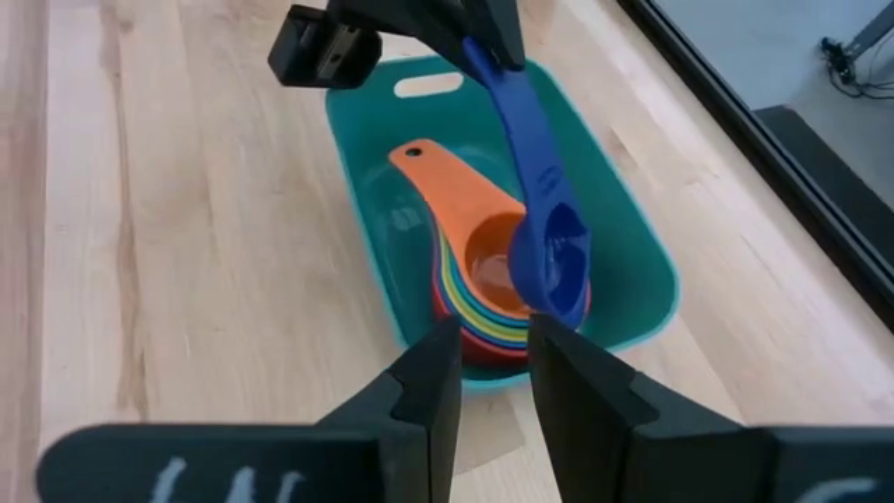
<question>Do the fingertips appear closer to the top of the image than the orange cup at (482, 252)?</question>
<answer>no</answer>
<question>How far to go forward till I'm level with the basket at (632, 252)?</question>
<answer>0.140 m</answer>
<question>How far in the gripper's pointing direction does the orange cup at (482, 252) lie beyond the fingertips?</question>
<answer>0.122 m</answer>
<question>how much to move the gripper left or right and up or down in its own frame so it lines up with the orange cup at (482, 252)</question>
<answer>right: 0.006 m, down: 0.025 m</answer>
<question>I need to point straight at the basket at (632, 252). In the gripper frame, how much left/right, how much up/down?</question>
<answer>right: 0.091 m, down: 0.032 m</answer>
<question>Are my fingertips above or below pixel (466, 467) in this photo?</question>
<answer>above</answer>
